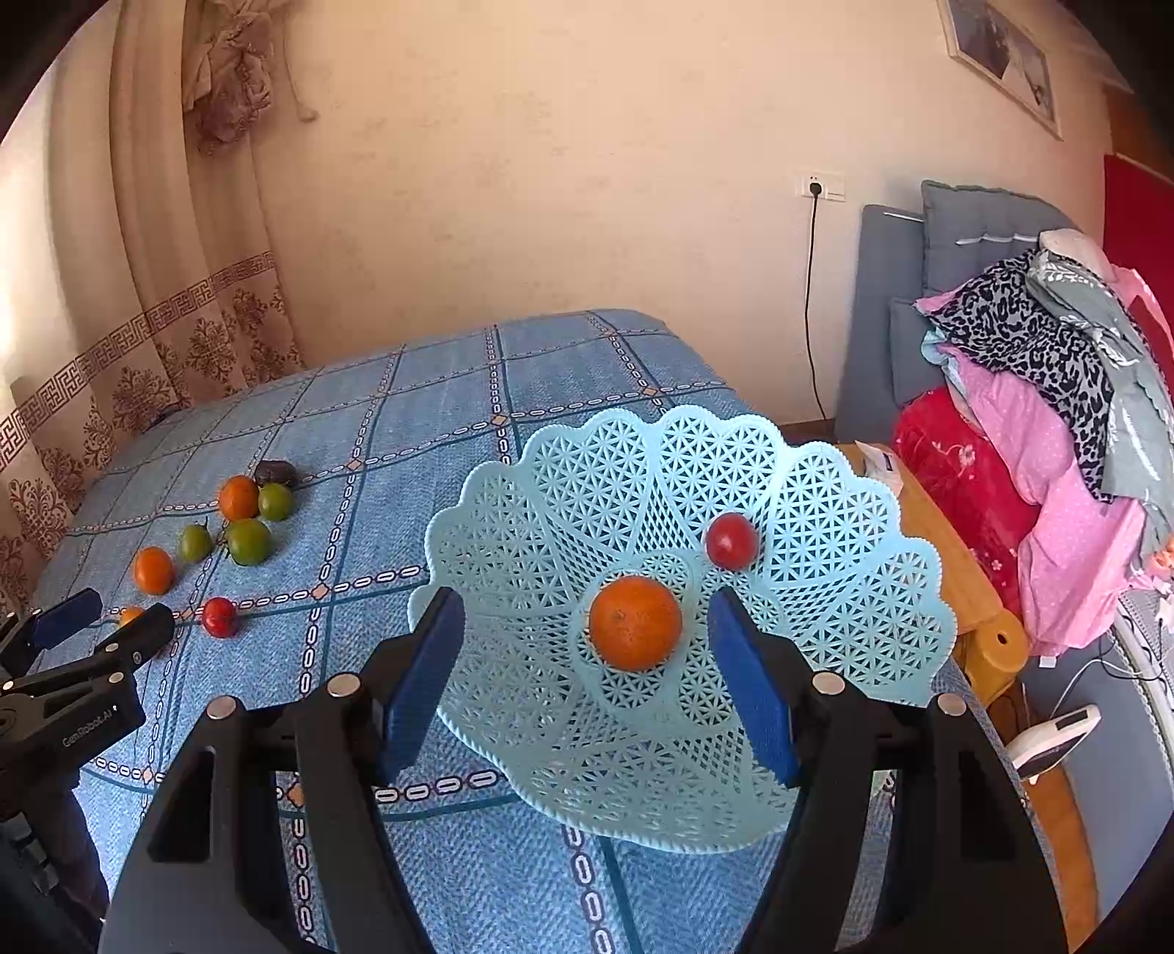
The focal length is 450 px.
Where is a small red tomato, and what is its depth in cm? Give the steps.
Pixel: (731, 541)
Opposite edges: (712, 563), (751, 523)
Size in the image = sqrt((751 - 712)**2 + (563 - 523)**2) = 56 px
Physical size ~ 2.8 cm
Distance = focal length * physical size / size in the image = 450 * 2.8 / 56 = 22.5 cm
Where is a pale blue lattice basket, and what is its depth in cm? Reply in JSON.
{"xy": [514, 529], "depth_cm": 21.5}
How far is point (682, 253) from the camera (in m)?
1.098
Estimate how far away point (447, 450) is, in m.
0.333
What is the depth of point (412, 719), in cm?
7.5
